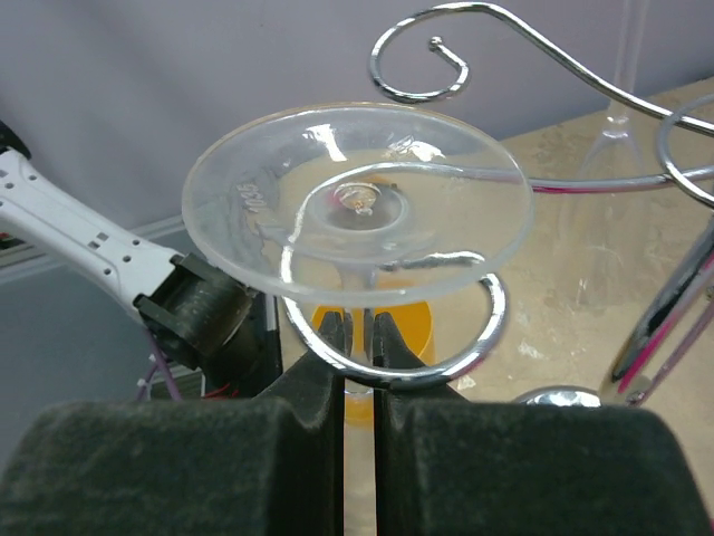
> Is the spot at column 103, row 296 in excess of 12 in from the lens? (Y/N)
Y
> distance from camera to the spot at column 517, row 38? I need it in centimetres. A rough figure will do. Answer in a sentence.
Along the camera's viewing axis, the spot at column 517, row 38 is 57 cm out.
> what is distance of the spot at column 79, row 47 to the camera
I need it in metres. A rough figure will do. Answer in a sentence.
The estimated depth of the spot at column 79, row 47 from the camera is 0.50 m.
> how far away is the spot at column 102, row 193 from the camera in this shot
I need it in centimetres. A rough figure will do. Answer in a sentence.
In camera coordinates, the spot at column 102, row 193 has a depth of 63 cm.
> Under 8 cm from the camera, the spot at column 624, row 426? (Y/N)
Y
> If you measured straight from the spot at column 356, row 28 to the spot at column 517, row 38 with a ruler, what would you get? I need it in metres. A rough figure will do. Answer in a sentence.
A straight line from the spot at column 356, row 28 to the spot at column 517, row 38 would be 0.22 m long.
